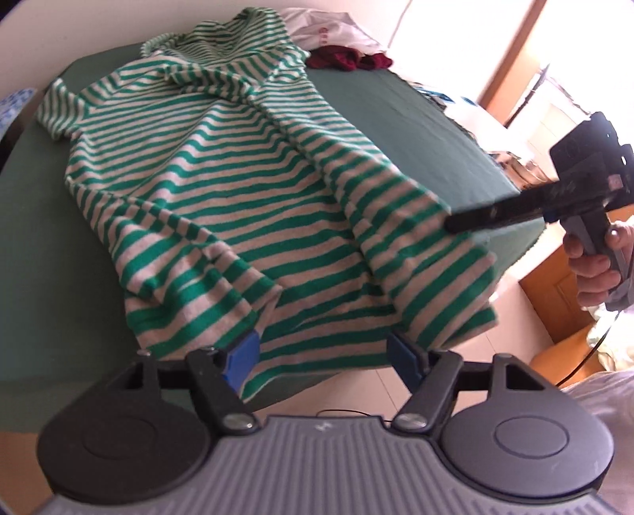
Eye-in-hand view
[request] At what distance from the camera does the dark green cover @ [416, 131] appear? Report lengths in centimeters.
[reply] 42.5 cm
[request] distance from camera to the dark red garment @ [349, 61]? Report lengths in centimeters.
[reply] 52.2 cm
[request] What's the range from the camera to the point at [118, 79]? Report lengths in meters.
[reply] 0.313 m
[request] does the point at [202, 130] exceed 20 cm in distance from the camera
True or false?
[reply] true
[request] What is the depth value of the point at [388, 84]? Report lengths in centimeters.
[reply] 53.1 cm
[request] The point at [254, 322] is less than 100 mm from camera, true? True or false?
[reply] false
